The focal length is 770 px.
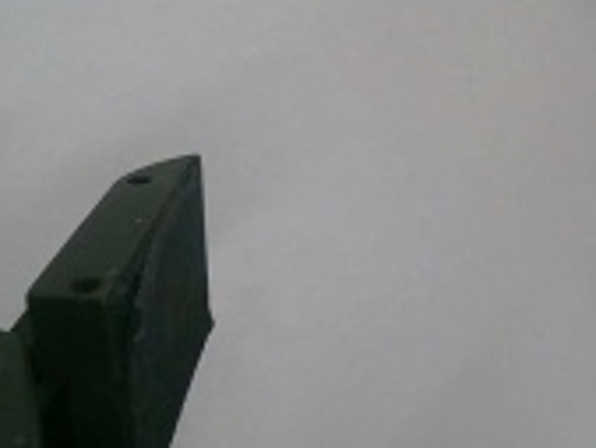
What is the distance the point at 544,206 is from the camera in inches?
9.31

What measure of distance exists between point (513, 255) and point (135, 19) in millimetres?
123

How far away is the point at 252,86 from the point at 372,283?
0.197 feet

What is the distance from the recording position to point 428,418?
0.186 m

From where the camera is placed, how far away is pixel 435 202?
0.215 meters

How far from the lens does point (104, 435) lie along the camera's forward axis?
73 millimetres

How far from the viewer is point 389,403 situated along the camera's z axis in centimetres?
18.2

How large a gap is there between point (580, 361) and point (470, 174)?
0.063 m

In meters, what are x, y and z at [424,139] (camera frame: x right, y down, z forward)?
(0.037, -0.025, 0.223)

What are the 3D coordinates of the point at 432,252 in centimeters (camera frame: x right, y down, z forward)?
(3.7, 0.8, 20.7)

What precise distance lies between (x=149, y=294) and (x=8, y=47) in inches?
4.54

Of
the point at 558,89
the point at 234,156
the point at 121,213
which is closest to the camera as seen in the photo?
the point at 121,213

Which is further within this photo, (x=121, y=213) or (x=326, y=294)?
(x=326, y=294)

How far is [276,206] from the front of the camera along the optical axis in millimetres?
190

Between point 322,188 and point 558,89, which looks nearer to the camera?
point 322,188

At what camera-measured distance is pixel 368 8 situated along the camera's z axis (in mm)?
234

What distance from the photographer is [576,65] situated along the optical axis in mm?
276

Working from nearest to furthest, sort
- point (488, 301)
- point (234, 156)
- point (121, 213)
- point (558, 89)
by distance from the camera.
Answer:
point (121, 213), point (234, 156), point (488, 301), point (558, 89)

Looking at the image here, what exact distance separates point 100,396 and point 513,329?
159mm

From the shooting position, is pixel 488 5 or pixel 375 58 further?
pixel 488 5

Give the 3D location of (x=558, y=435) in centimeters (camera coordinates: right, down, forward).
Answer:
(7.0, 5.7, 20.3)

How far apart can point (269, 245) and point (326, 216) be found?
19 mm

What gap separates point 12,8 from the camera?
0.178 m
